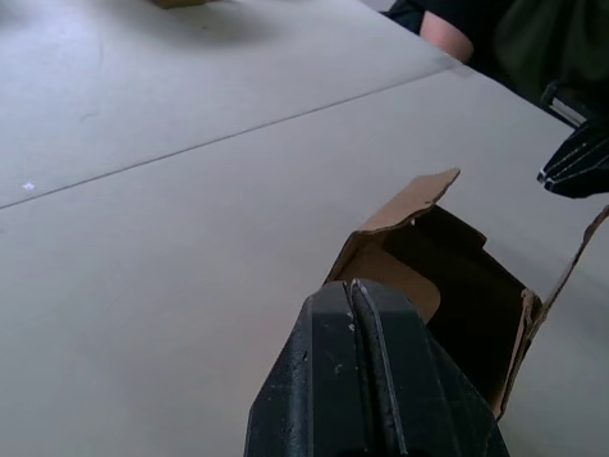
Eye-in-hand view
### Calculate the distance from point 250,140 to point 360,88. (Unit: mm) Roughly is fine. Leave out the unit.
170

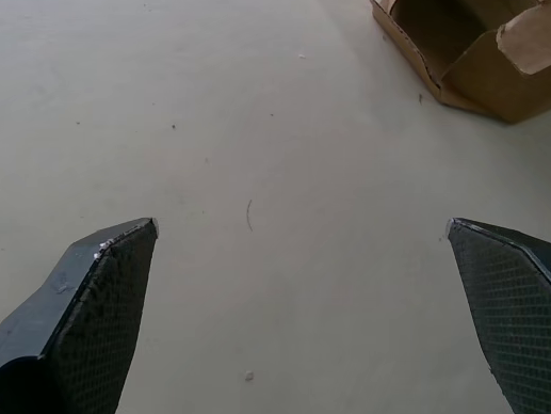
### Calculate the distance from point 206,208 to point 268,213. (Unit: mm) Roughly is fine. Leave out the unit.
20

